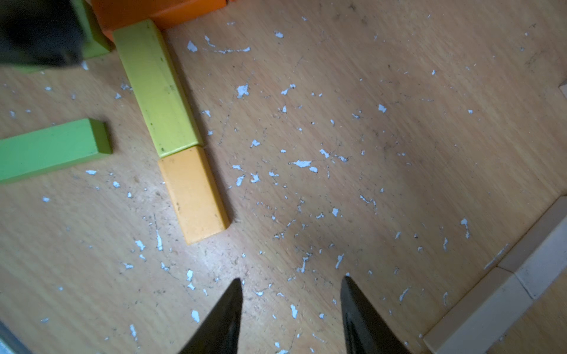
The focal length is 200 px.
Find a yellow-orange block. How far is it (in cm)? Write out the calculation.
Location: (186, 170)
Edge pixels: (179, 152), (209, 236)
Apparent span = √((209 - 179)² + (236 - 152)²) = 89 px
True span ≈ 5.9 cm
Depth = focal length × true span / apparent span = 200 × 5.9 / 89 = 13.3 cm
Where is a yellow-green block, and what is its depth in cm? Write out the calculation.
Location: (138, 39)
Edge pixels: (132, 24), (181, 150)
Apparent span = √((181 - 132)² + (150 - 24)²) = 135 px
True span ≈ 9.0 cm
Depth = focal length × true span / apparent span = 200 × 9.0 / 135 = 13.3 cm
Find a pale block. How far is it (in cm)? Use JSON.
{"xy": [497, 301], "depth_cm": 15.9}
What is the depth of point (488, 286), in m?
0.17
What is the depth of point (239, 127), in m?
0.16
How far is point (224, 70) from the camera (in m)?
0.16
